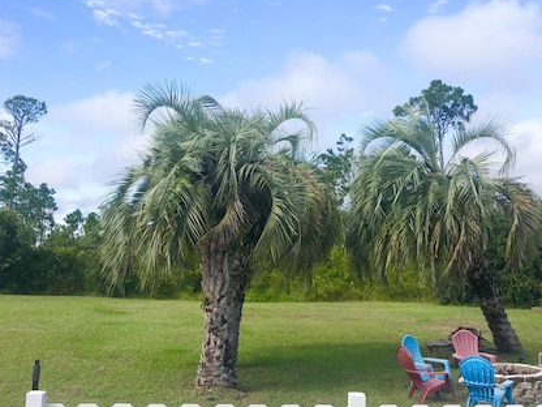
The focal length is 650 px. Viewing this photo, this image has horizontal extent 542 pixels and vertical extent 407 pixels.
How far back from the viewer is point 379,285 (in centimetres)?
1298

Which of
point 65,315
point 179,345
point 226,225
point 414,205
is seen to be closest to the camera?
point 226,225

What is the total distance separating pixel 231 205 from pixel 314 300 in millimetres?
21775

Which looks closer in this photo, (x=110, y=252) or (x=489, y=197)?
(x=110, y=252)

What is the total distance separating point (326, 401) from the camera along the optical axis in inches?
340

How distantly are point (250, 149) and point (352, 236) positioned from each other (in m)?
3.81

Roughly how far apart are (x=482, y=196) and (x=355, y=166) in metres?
2.39

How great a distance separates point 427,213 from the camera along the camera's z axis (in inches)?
439

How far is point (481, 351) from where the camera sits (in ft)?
40.6

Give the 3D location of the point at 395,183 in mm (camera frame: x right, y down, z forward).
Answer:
(2219, -364, 11596)

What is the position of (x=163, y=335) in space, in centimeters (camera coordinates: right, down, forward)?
(-246, 302, 1495)

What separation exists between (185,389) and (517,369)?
473cm

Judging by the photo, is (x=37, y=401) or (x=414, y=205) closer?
(x=37, y=401)

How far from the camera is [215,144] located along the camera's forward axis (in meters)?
9.18

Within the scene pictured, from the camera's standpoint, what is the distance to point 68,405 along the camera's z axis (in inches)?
330

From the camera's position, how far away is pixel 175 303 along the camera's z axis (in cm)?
2665

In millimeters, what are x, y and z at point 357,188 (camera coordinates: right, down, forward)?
(1604, -281, 12028)

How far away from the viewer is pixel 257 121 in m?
9.58

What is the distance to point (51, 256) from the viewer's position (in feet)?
109

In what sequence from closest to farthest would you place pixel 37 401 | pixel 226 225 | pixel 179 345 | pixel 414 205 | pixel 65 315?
pixel 37 401
pixel 226 225
pixel 414 205
pixel 179 345
pixel 65 315

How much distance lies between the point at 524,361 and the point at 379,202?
4.20 meters

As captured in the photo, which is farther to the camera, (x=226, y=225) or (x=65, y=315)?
(x=65, y=315)

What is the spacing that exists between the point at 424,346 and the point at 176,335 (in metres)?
5.52
